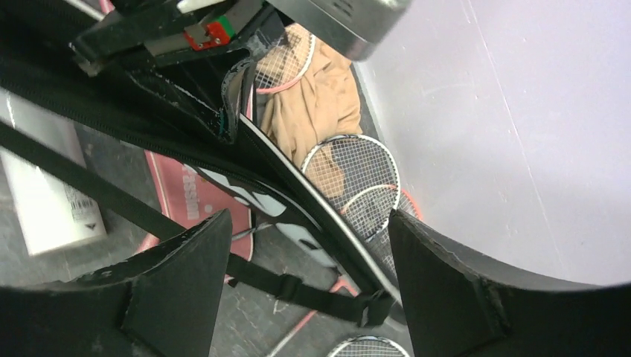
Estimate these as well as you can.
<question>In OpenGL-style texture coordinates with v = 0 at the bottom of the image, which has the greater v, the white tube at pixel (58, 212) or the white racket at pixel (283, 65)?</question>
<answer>The white racket</answer>
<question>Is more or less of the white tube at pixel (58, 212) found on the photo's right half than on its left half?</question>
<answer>Less</answer>
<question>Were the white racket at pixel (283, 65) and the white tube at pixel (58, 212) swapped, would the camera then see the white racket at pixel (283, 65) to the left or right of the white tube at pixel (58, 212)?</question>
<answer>Left</answer>
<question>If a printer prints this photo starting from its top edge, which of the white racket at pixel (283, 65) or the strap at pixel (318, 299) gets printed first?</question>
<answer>The white racket</answer>
